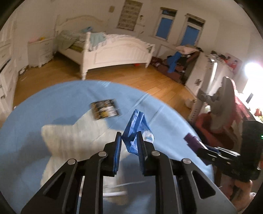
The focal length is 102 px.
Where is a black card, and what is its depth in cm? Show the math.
Pixel: (105, 109)
Edges: (91, 111), (116, 106)
Size in the image = √((116 − 91)² + (111 − 106)²) = 25 px
Actual size ≈ 6.4 cm
Depth = focal length × actual size / size in the image = 102 × 6.4 / 25 = 26.1 cm
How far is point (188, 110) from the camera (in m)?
1.52
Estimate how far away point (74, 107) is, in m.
0.22
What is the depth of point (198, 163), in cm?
18.3
